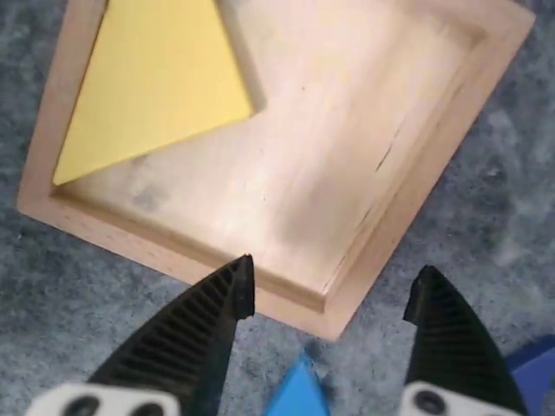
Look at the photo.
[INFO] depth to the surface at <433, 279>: 4.4 in
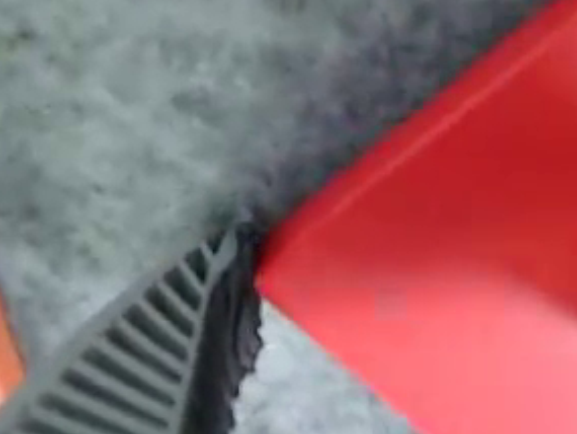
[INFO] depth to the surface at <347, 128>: 4.6 in
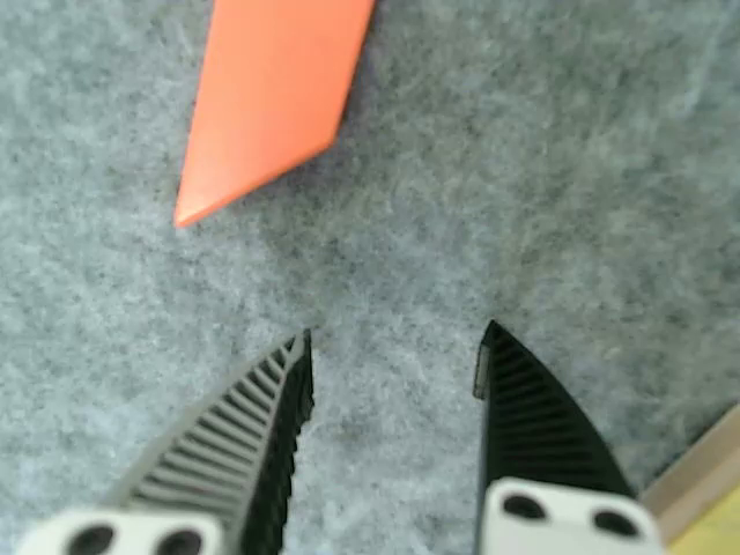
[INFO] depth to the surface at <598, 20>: 3.9 in
